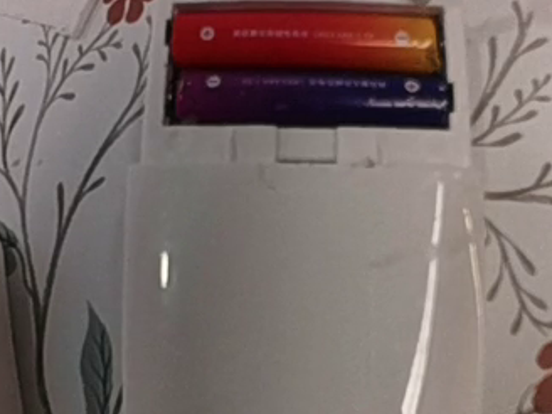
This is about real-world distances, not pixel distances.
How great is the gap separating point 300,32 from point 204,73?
16 millimetres

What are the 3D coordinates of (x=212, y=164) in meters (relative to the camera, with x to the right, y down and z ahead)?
(-0.009, -0.006, 0.085)

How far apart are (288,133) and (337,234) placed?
0.057ft

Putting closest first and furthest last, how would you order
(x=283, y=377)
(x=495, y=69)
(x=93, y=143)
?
(x=283, y=377), (x=495, y=69), (x=93, y=143)

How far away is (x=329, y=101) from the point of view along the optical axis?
8.7 centimetres

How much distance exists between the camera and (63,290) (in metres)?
0.118

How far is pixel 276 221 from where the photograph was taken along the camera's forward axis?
8.3 cm

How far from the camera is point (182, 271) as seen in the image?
0.082 metres

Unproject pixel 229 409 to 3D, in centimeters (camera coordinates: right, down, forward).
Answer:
(-0.7, 2.9, 7.9)

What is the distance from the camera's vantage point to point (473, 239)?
81mm

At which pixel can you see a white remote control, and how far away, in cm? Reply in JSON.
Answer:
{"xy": [298, 357], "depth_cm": 7.9}

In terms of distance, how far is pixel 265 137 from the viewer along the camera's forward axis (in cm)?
8.6

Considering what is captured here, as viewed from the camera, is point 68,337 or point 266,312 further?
point 68,337

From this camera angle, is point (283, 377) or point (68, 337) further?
point (68, 337)

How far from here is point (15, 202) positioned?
0.408 feet

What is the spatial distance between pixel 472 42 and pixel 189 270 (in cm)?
6.7

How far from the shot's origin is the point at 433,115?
86 millimetres
